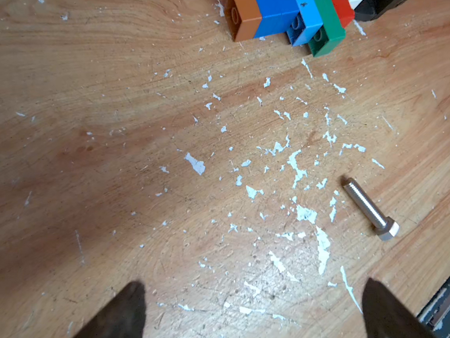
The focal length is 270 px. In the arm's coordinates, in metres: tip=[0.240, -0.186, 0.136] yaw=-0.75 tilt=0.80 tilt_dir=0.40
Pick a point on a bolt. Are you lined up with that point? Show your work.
Bolt: at (385, 225)
Where the gripper would land, going straight down: (188, 252)
Gap right in the picture ≈ 0.189 m
Gap up in the picture ≈ 0.016 m
Picture right, in the arm's axes = (cos(yaw), sin(yaw)) = (cos(-0.75), sin(-0.75)) = (0.732, -0.682)
Picture up, in the arm's axes = (-sin(yaw), cos(yaw)) = (0.682, 0.732)
Move = gap right × picture right + gap up × picture up = 0.189 × (0.732, -0.682) + 0.016 × (0.682, 0.732) = (0.149, -0.117) m
Goal = tip + move = (0.240, -0.186) + (0.149, -0.117) = (0.389, -0.303) m
Length of the move = √(0.149² + (-0.117)²) = 0.189 m
Lined up (within 0.02 m)? 0.189 ≥ 0.02, so no
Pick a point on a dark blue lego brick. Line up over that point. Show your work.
Dark blue lego brick: at (279, 8)
Where the gripper would land, going straight down: (188, 252)
Gap right in the picture ≈ 0.066 m
Gap up in the picture ≈ 0.196 m
Picture right, in the arm's axes = (cos(yaw), sin(yaw)) = (cos(-0.75), sin(-0.75)) = (0.732, -0.682)
Picture up, in the arm's axes = (-sin(yaw), cos(yaw)) = (0.682, 0.732)
Move = gap right × picture right + gap up × picture up = 0.066 × (0.732, -0.682) + 0.196 × (0.682, 0.732) = (0.182, 0.098) m
Goal = tip + move = (0.240, -0.186) + (0.182, 0.098) = (0.422, -0.088) m
Length of the move = √(0.182² + 0.098²) = 0.207 m
Already lined up (within 0.02 m)? 0.207 ≥ 0.02, so no
